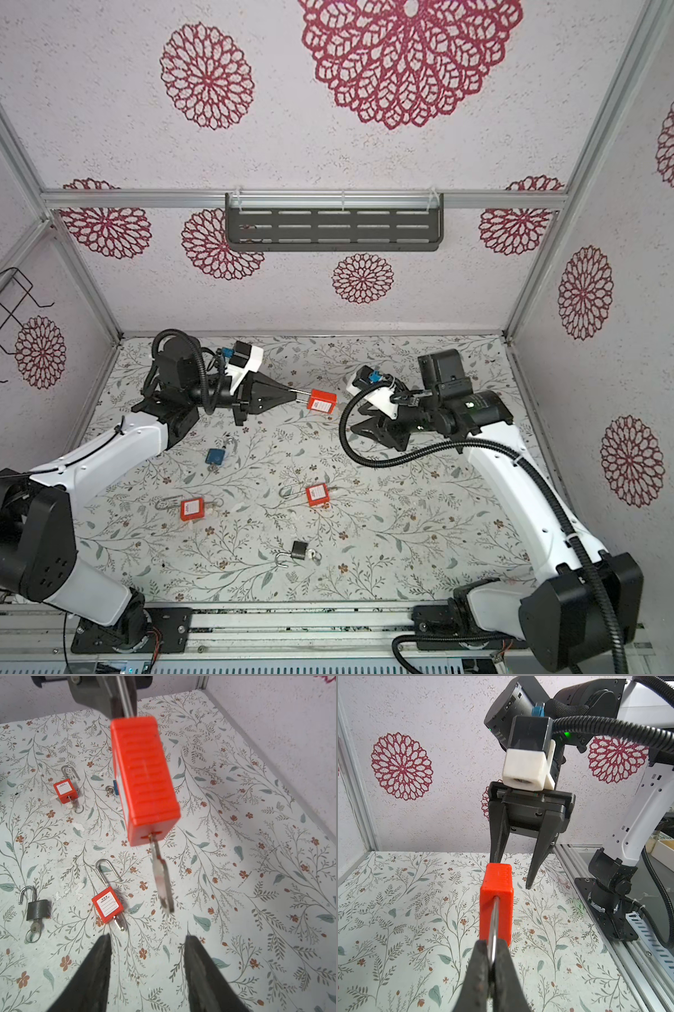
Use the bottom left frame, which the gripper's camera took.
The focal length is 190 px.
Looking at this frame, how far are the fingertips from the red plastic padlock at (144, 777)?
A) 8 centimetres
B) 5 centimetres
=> A) 8 centimetres
